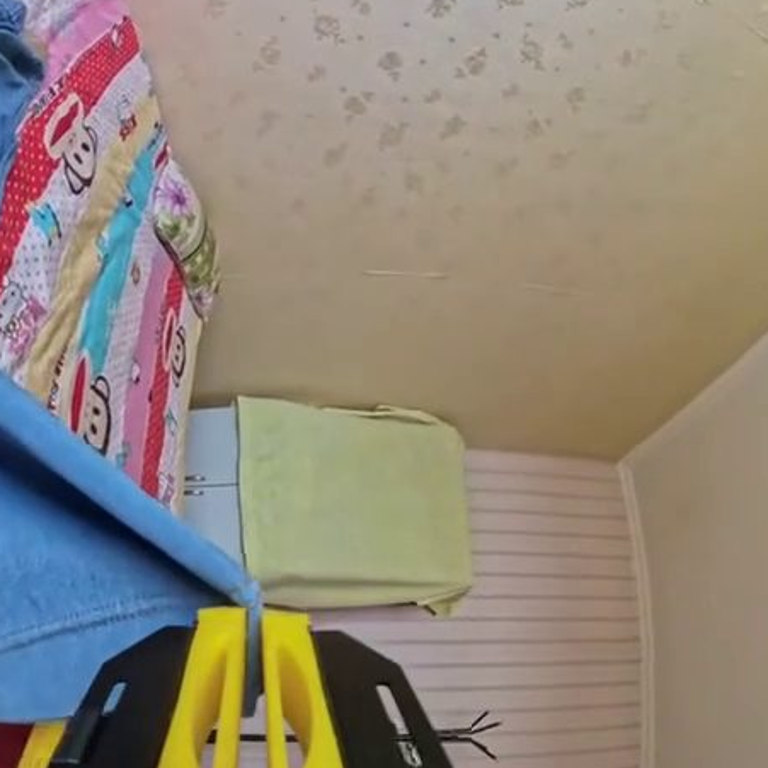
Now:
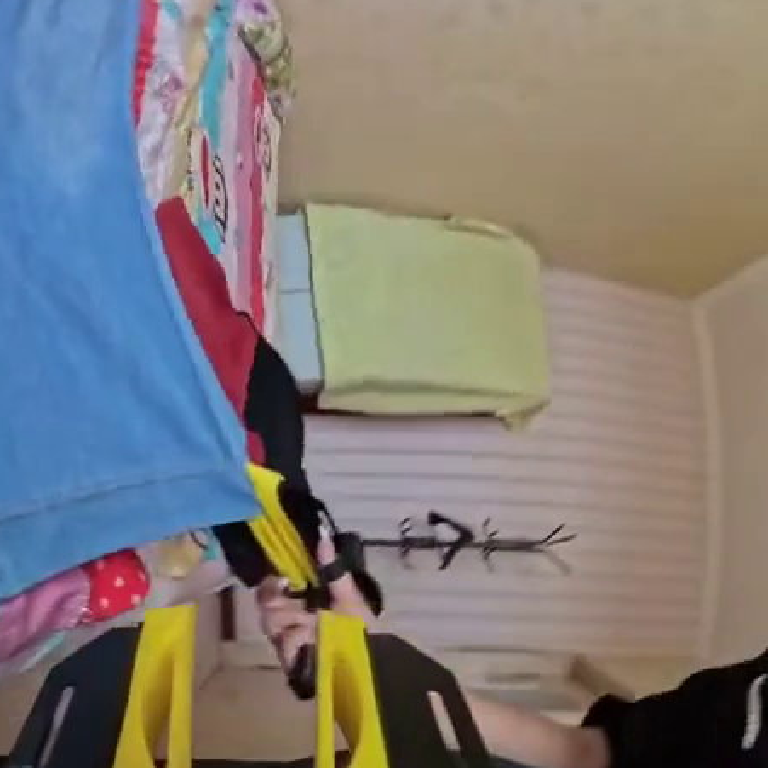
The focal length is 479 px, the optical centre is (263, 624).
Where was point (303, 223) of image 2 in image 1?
[234, 416]
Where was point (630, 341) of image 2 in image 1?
[555, 515]
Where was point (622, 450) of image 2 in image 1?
[549, 627]
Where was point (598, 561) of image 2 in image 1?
[529, 740]
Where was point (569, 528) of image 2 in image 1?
[497, 712]
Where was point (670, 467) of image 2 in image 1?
[599, 637]
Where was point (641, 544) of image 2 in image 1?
[574, 718]
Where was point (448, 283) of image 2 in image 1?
[371, 474]
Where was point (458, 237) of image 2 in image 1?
[382, 426]
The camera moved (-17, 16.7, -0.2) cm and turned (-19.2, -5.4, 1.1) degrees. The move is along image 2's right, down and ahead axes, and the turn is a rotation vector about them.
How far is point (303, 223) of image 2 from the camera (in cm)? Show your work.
Same point in image 1: (234, 416)
Lens distortion: too large to triangulate
Estimated depth: about 183.6 cm
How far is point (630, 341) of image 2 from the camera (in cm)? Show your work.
Same point in image 1: (555, 515)
Lens distortion: too large to triangulate
Estimated depth: about 179.9 cm
